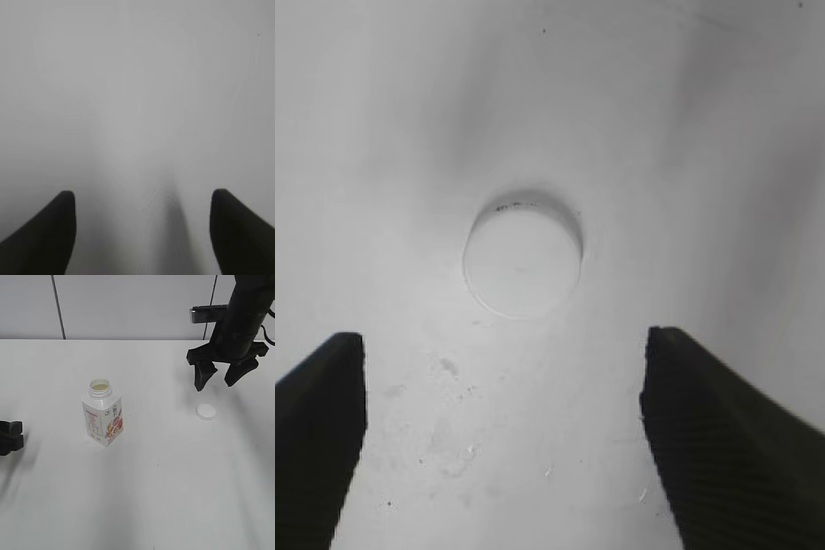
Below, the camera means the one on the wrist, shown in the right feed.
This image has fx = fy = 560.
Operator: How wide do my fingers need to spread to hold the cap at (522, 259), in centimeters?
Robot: 4.2 cm
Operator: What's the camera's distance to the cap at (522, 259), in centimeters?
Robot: 19.6 cm
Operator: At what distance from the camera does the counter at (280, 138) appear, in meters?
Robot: 0.190 m
